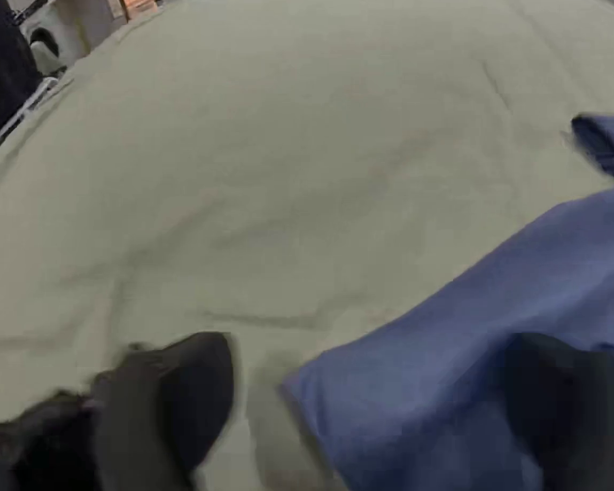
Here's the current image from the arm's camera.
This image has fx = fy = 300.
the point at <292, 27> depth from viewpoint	12.4 in
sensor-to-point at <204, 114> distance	9.1 in
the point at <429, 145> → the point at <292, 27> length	10.9 in
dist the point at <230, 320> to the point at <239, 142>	4.8 in
